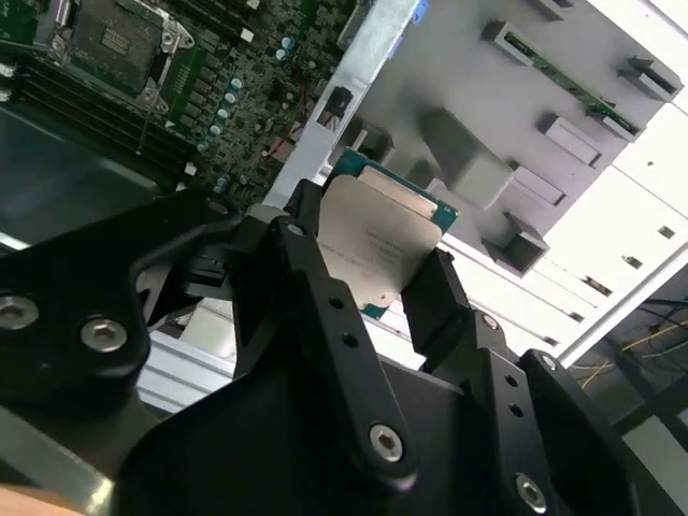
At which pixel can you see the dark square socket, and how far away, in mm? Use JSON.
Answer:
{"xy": [112, 39], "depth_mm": 318}

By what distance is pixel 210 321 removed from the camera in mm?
258

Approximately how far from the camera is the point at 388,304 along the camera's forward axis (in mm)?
157

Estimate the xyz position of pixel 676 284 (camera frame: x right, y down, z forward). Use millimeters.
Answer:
(1094, 93, 1376)

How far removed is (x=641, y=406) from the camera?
164.8cm

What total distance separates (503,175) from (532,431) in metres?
0.18

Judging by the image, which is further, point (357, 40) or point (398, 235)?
point (357, 40)

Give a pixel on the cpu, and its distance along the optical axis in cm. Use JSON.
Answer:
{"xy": [376, 242], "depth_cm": 14.5}

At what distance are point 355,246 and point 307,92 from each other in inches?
9.01

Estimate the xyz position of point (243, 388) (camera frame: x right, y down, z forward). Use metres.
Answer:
(-0.016, 0.022, 0.069)

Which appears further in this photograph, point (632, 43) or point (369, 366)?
point (632, 43)

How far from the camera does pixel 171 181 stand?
1.219 ft

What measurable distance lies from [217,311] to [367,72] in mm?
159

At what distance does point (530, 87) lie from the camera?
342mm

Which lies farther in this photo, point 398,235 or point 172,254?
point 398,235

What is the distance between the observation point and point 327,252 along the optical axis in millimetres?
147

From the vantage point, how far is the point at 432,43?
32.7 centimetres

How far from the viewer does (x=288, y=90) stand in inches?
13.21

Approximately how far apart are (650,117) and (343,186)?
347 mm
